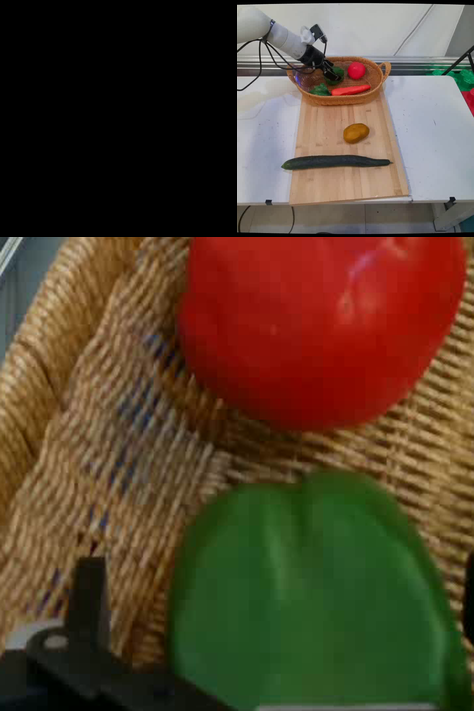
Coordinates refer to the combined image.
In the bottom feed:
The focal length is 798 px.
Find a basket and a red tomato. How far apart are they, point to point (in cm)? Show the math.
Basket: at (15, 507), depth ≈ 20.5 cm
Red tomato: at (321, 287), depth ≈ 19.8 cm
Offset in the image plane ≈ 9.4 cm
Depth offset = 20.5 - 19.8 = 0.7 cm
Straight-line distance = √(offset in the image plane² + depth offset²) = √(9.4² + 0.7²) = 9.4 cm
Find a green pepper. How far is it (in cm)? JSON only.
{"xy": [311, 602], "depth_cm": 16.9}
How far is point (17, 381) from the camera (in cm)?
19.6
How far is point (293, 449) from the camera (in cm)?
25.1
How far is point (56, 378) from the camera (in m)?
0.210
